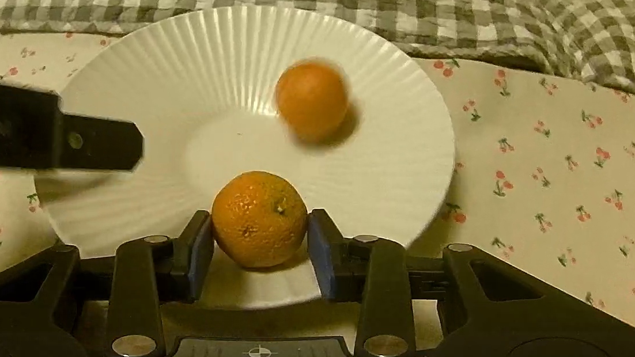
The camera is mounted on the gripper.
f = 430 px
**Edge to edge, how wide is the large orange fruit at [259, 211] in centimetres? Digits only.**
3.1

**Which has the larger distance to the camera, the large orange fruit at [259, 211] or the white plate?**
white plate

